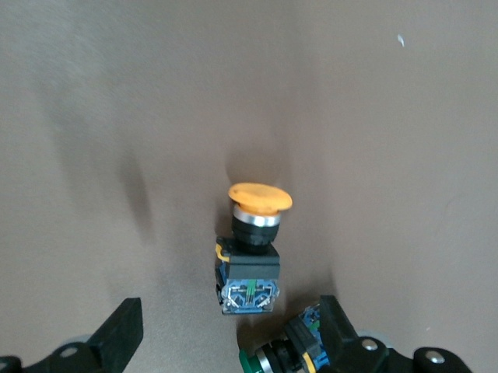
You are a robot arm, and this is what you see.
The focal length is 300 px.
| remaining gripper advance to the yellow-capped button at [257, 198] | 0.6 inches |
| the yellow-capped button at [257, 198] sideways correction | 0.5 inches to the right |
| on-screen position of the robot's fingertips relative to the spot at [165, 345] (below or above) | above |
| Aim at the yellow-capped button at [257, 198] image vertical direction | up |
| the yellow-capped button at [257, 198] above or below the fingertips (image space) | above |
